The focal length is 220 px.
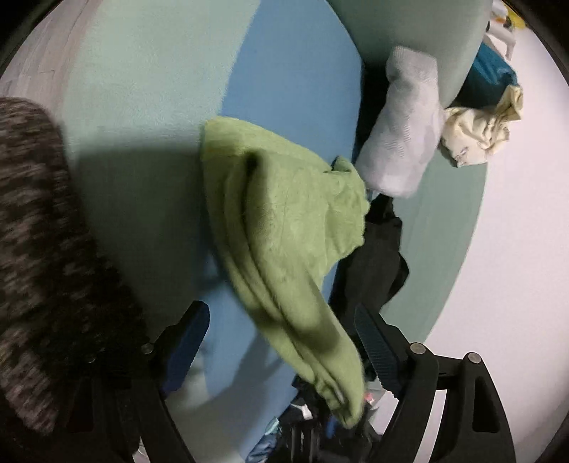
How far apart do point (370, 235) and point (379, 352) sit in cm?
24.8

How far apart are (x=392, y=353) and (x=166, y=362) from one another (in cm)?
8.6

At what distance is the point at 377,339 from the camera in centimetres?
8.5

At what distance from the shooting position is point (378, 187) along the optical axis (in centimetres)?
28.4

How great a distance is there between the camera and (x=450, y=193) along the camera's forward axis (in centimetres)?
39.3

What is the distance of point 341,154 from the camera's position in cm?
25.9

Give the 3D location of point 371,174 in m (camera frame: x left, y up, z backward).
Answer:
(-0.125, 0.095, -0.280)

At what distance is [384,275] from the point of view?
33.0cm

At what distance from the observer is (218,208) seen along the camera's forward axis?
4.75 inches

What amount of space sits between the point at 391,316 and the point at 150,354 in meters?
0.639

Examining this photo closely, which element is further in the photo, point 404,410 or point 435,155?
point 435,155

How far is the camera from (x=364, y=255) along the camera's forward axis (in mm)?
311

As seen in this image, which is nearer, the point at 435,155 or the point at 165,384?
the point at 165,384

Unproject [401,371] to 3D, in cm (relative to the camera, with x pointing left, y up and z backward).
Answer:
(-4.5, -4.8, -6.3)

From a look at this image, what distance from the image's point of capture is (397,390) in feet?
0.199

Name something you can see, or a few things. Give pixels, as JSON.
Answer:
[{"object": "green fleecy cloth", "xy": [285, 221]}, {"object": "blue sheet", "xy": [295, 71]}, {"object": "mottled grey sleeve", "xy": [43, 249]}]

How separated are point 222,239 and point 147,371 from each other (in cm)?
8.4
